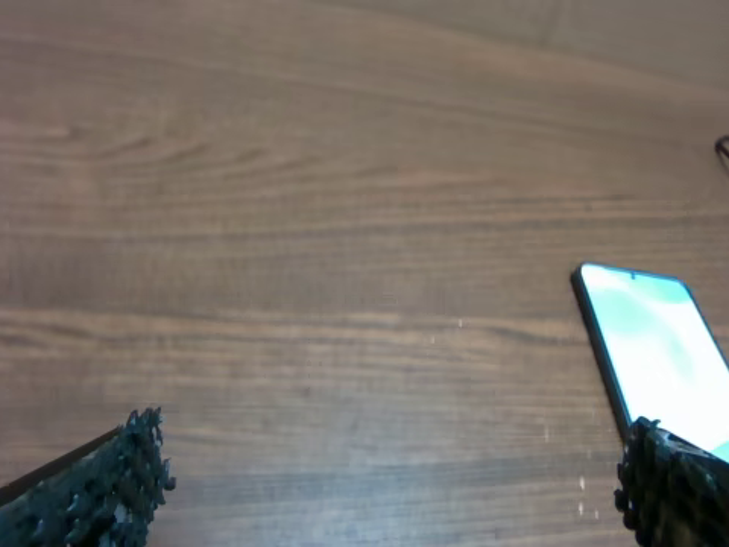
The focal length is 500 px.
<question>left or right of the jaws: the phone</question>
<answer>right</answer>
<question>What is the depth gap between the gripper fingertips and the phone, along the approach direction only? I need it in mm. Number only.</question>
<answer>130</answer>
